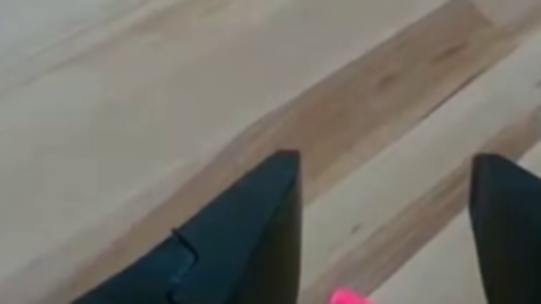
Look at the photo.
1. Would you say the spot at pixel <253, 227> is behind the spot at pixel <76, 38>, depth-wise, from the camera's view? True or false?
false
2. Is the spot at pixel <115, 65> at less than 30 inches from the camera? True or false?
true
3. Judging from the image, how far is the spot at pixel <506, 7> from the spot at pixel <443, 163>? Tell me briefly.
Estimated: 4.5 inches.
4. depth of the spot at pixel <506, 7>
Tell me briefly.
Somewhere near 14.4 inches.
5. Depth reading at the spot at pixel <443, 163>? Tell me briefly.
The camera is 12.4 inches from the spot at pixel <443, 163>.
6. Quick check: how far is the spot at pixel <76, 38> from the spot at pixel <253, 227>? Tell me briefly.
They're about 9.8 inches apart.
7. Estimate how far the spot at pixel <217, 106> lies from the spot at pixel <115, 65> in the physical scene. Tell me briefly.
Around 1.9 inches, point to point.
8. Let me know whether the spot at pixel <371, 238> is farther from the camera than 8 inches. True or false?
true
